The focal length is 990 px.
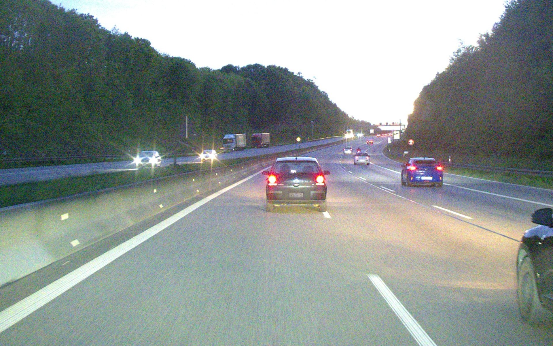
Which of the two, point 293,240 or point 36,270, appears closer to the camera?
point 36,270

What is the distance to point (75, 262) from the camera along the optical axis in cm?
1339

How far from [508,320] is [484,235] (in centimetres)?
969

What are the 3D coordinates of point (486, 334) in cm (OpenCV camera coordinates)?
(181, 140, 843)

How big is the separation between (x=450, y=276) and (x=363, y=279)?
1.23m

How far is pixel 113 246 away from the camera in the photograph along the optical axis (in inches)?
619

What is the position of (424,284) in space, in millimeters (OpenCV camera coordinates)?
(1772, 1350, 11653)

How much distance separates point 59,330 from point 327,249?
7822 millimetres

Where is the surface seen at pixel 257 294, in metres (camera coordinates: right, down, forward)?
(-0.19, 1.34, 10.69)

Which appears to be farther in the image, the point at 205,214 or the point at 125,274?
the point at 205,214

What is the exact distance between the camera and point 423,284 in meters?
11.7

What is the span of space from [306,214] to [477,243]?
7798mm

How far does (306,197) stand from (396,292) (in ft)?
42.1

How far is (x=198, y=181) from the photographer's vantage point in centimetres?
3440

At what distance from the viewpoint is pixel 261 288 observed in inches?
440

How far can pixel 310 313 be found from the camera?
9.47 meters

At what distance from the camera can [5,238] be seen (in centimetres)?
1143

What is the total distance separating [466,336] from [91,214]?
9260 mm

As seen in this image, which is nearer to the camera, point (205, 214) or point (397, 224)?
point (397, 224)

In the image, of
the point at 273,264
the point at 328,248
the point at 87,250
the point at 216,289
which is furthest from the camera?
the point at 328,248

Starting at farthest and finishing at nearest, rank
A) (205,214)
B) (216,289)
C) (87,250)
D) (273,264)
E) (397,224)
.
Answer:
(205,214), (397,224), (87,250), (273,264), (216,289)

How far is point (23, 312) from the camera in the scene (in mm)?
9295

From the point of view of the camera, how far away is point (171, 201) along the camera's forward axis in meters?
26.2
